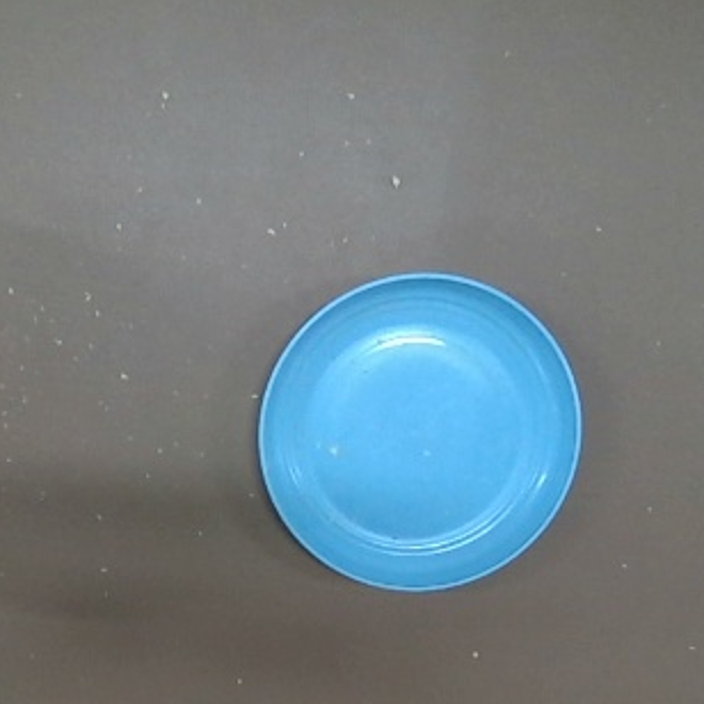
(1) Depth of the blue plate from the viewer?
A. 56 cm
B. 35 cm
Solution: A
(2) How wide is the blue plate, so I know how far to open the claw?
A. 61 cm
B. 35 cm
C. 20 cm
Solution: C
